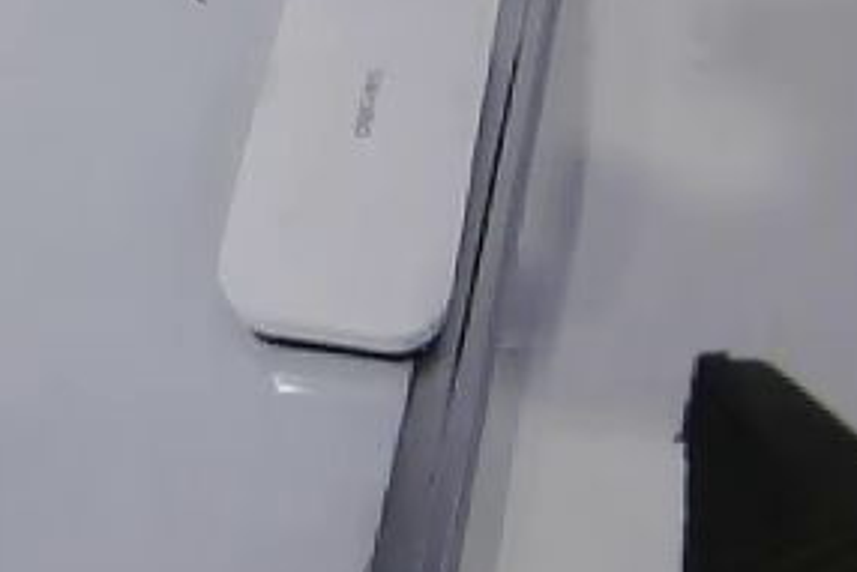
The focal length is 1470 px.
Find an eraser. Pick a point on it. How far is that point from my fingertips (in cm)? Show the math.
Where the fingertips would meet: at (319, 457), depth: about 12.1 cm
Eraser: at (358, 145), depth: about 38.6 cm
Forward = object depth - fingertip depth = 38.6 - 12.1 = 26.5 cm
Right of the fingertips: about 0.8 cm
Down from the fingertips: about -2.6 cm
Distance = sqrt(forward^2 + right^2 + down^2) = sqrt(26.5^2 + 0.8^2 + (-2.6)^2) = 26.6 cm
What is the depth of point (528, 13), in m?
0.449
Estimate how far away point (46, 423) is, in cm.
37.9
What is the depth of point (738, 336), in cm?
39.4
